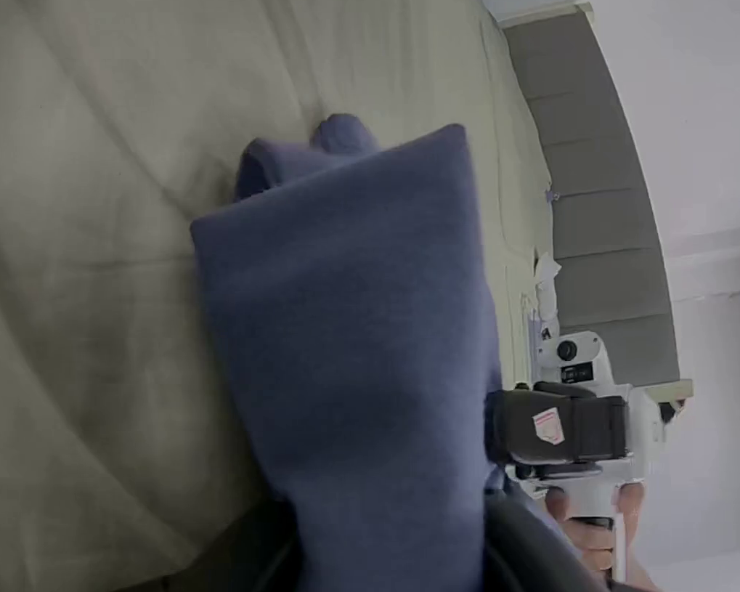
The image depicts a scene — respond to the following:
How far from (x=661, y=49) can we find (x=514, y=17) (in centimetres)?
67.8

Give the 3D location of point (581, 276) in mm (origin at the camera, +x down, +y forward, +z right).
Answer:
(-47, 910, 509)

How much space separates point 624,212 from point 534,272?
429 millimetres

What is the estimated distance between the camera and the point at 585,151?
936 mm

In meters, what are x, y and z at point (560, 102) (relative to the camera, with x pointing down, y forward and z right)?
(-0.535, 0.978, 0.522)

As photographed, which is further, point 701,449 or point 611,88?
point 701,449

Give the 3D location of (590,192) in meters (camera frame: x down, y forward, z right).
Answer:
(-0.260, 0.921, 0.551)

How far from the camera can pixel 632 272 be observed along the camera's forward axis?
85.9 centimetres

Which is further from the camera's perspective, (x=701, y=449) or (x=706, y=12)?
(x=701, y=449)

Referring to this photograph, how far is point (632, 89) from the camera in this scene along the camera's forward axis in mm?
1385

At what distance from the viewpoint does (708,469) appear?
168.3 centimetres

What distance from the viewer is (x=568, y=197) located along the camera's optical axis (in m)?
0.944

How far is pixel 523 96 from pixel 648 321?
0.679 meters

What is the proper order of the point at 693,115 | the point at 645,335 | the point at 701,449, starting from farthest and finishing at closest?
1. the point at 701,449
2. the point at 693,115
3. the point at 645,335

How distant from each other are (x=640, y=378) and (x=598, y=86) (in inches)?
31.19

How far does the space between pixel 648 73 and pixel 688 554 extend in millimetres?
2571

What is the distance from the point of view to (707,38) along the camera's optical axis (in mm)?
1039

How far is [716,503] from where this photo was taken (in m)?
1.608

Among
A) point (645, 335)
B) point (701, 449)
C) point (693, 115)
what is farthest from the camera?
point (701, 449)

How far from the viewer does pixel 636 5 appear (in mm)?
984

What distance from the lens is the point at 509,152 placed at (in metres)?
0.606

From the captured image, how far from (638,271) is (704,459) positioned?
5.939 ft
